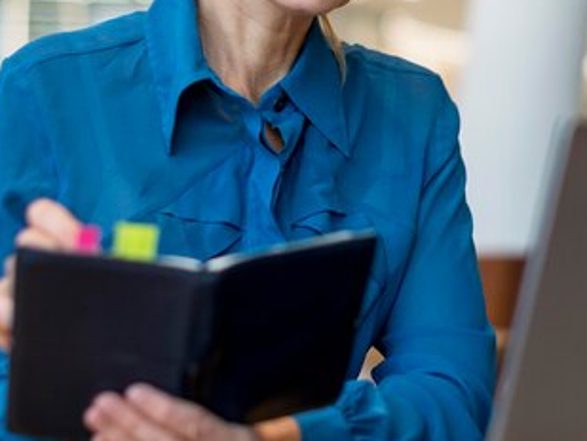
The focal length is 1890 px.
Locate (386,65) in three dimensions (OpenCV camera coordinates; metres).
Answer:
(0.08, -0.14, 1.67)

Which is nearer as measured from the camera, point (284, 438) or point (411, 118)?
point (284, 438)

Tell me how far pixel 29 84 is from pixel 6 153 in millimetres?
62

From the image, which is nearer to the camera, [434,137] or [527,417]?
[527,417]

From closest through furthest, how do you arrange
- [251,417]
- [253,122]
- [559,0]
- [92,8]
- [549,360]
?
[549,360] → [251,417] → [253,122] → [559,0] → [92,8]

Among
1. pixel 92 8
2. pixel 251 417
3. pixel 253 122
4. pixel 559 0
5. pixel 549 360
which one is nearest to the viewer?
pixel 549 360

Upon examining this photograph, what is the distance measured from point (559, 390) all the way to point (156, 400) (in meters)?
0.23

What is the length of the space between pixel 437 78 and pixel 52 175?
0.43 meters

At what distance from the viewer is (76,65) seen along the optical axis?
1463 millimetres

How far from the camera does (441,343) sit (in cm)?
151

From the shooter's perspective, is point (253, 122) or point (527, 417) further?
point (253, 122)

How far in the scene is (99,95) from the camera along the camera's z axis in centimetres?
145

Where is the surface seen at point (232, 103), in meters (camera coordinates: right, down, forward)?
(-0.05, -0.09, 1.48)

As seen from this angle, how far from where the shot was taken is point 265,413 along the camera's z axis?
3.64 feet

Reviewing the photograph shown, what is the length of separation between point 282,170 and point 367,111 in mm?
141

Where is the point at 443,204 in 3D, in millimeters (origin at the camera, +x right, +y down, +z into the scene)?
(127, -14, 1595)

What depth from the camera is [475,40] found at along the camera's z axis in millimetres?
6980

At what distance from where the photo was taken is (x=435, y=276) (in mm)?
1554

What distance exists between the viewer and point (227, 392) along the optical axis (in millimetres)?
1072

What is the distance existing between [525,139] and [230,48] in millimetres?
5378

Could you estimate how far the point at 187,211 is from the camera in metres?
1.45

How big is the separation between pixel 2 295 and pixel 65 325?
0.40ft

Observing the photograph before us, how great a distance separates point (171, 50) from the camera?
58.2 inches
